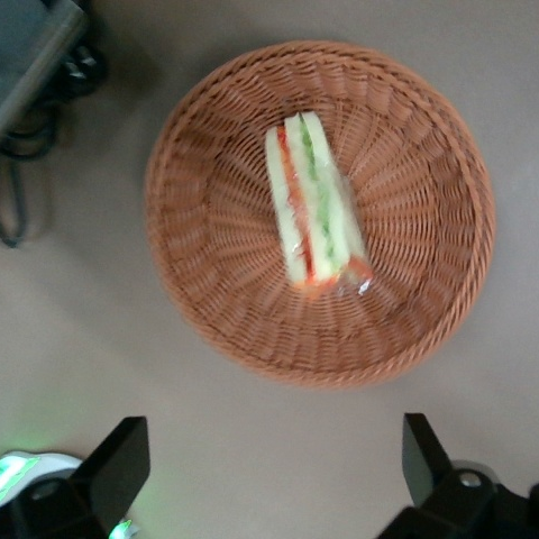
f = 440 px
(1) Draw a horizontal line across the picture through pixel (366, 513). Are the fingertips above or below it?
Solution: The fingertips appear above pixel (366, 513) in the picture.
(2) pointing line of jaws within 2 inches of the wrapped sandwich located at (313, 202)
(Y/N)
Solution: N
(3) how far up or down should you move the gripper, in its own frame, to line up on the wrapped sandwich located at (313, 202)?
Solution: Move the gripper 78 millimetres up.
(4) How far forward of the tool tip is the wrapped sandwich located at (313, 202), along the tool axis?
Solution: 163 millimetres or so.
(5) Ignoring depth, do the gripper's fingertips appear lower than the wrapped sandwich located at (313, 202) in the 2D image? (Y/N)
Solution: Y.
